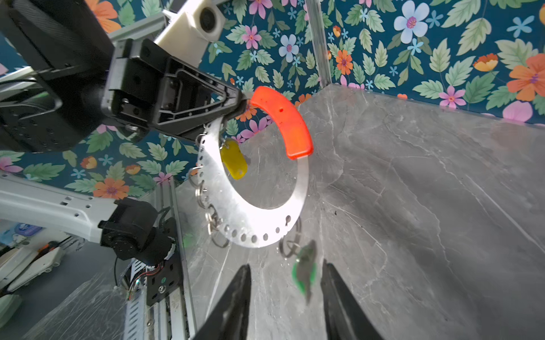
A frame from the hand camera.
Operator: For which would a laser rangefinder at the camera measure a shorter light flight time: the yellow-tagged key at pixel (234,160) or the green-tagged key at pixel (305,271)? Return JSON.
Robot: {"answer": "the yellow-tagged key"}
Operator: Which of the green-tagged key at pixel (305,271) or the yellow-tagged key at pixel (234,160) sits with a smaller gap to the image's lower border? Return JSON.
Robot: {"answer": "the green-tagged key"}
